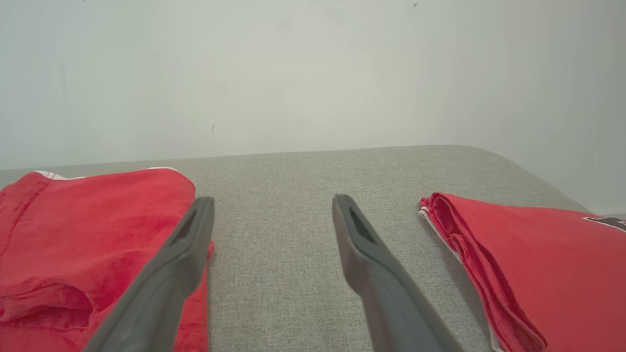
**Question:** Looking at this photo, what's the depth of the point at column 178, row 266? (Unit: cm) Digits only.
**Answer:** 7.5

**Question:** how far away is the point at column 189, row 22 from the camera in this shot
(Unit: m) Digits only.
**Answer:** 0.520

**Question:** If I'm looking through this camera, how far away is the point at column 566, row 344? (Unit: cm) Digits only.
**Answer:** 16.5

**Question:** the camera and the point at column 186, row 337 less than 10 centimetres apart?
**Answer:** No

